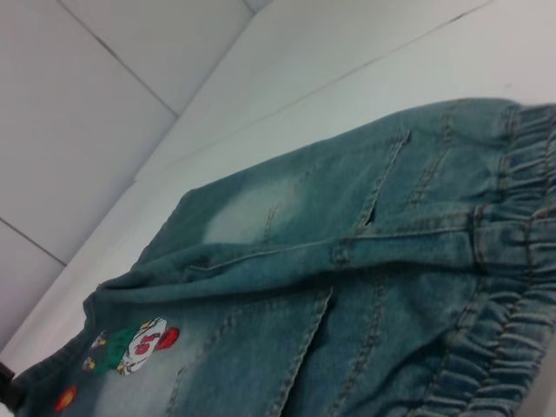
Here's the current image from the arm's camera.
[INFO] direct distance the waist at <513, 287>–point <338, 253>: 10.1 cm.
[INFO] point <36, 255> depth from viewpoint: 91.4 cm.
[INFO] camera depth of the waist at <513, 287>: 25.0 cm.
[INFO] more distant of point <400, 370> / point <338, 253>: Point <338, 253>.
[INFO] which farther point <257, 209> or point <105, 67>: Point <105, 67>.
